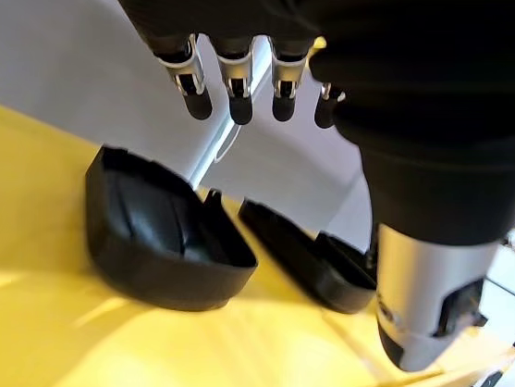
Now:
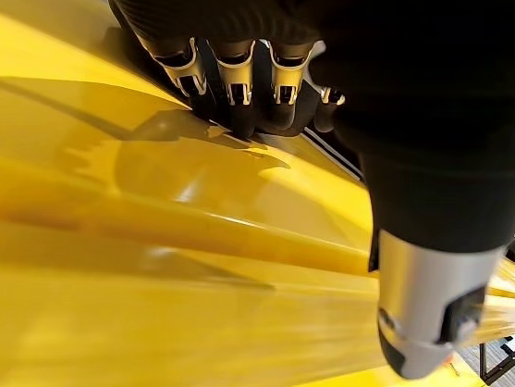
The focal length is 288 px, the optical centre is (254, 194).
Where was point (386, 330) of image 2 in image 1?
on the gripper
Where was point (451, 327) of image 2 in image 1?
on the gripper
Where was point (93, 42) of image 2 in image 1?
[83, 261]
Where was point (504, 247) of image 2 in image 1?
on the gripper
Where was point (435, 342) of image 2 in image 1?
on the gripper
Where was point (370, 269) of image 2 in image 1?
on the gripper
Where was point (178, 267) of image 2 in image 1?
out of view
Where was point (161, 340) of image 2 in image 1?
out of view
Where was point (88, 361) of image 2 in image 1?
out of view
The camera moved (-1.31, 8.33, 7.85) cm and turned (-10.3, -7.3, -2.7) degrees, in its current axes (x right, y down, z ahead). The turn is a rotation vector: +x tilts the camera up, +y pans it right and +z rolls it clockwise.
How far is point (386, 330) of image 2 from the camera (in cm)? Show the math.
In image 1: it moves with the camera, so can't triangulate
Depth ≈ 7.9 cm
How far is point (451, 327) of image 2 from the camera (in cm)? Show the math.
In image 1: it moves with the camera, so can't triangulate
Depth ≈ 6.9 cm
